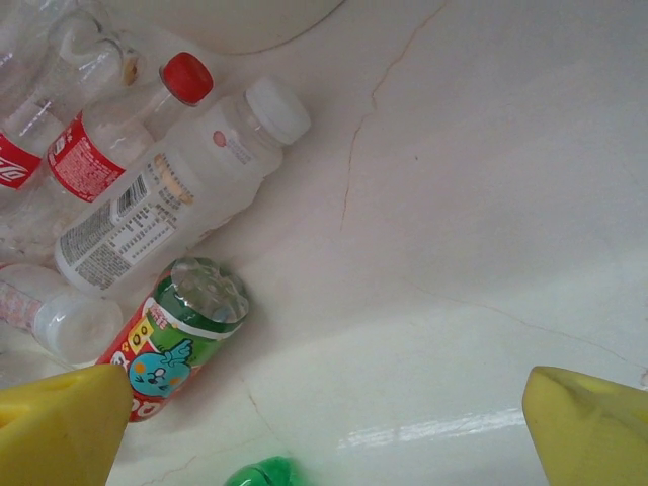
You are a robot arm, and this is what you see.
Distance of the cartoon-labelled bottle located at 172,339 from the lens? Approximately 24.4 centimeters
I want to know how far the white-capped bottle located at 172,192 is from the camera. Approximately 23.4 centimeters
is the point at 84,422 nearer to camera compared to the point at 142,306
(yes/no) Yes
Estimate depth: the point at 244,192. Approximately 24.8 centimeters
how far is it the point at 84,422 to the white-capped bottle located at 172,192 Approximately 17.3 centimeters
